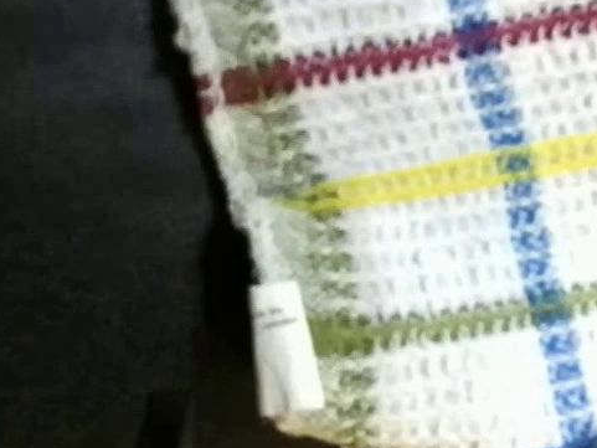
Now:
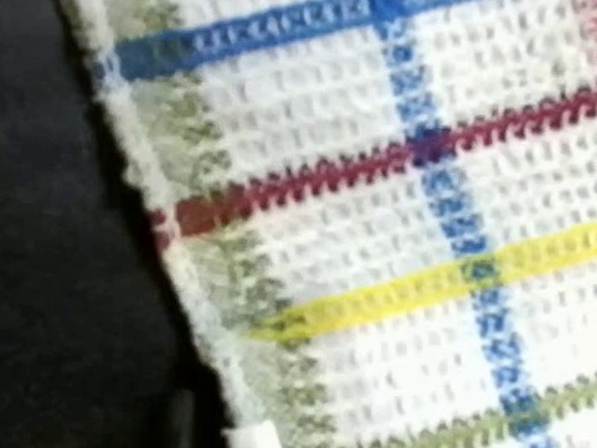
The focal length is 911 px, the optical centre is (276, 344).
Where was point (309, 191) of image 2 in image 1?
[353, 73]
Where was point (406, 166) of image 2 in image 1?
[450, 57]
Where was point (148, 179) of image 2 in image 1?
[197, 43]
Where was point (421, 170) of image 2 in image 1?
[465, 62]
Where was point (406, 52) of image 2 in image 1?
out of view
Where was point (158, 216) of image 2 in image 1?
[204, 81]
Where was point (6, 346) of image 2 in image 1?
[52, 198]
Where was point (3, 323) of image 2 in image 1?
[50, 175]
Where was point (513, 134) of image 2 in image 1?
[559, 33]
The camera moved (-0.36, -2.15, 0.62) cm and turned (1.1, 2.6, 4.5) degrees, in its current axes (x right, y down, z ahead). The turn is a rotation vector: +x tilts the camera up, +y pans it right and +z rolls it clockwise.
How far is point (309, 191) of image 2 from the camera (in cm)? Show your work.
Same point in image 1: (353, 73)
Lens distortion: small
Corrected for the turn = (353, 73) rotated by (-1.1, -2.6, -4.5) degrees = (291, 89)
Disparity in y = 89 - 191 = -102 px
Pixels from centre = 89 - 344 = -255 px
Depth = (focal length × move down - pixels from centre × move ahead) / disparity = (911 × (-2.15) - (-255) × 0.62) / (-102) = (-1958.65 - (-158.1)) / (-102) = -1800.55 / (-102) = 17.7 cm
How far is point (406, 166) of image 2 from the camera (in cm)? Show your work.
Same point in image 1: (450, 57)
Lens distortion: small
Corrected for the turn = (450, 57) rotated by (-1.1, -2.6, -4.5) degrees = (385, 67)
Disparity in y = 67 - 166 = -99 px
Pixels from centre = 67 - 344 = -277 px
Depth = (focal length × move down - pixels from centre × move ahead) / disparity = (911 × (-2.15) - (-277) × 0.62) / (-99) = (-1958.65 - (-171.74)) / (-99) = -1786.91 / (-99) = 18.0 cm
